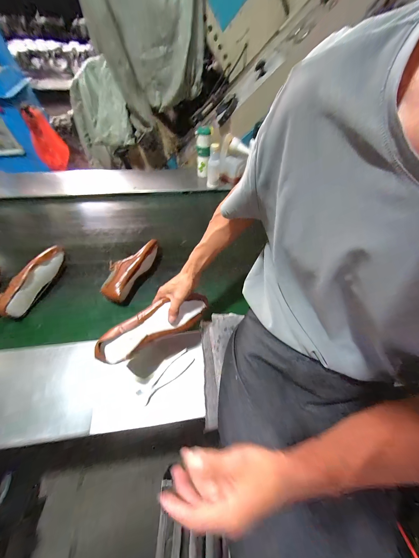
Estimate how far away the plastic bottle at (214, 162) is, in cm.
95.9
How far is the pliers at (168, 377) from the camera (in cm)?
52.9
